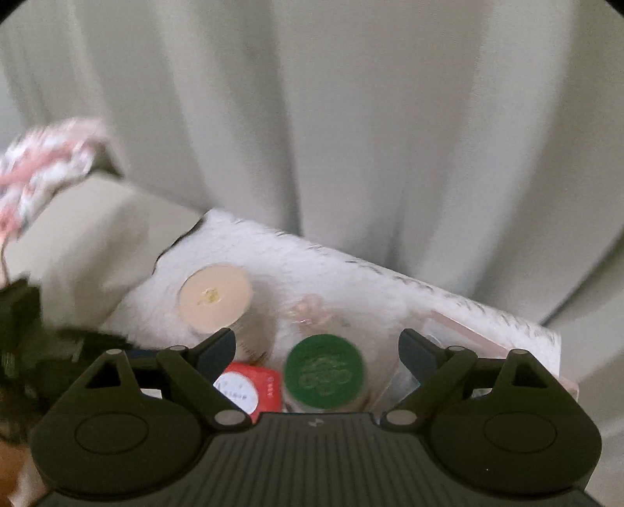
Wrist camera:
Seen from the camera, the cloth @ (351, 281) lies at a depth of 37 cm.
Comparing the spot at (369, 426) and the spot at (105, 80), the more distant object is the spot at (105, 80).
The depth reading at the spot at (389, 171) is 29 cm.
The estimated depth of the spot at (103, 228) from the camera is 34 cm.
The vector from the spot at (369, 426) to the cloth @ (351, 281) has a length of 32 cm.
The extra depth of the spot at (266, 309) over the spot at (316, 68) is 12 cm.
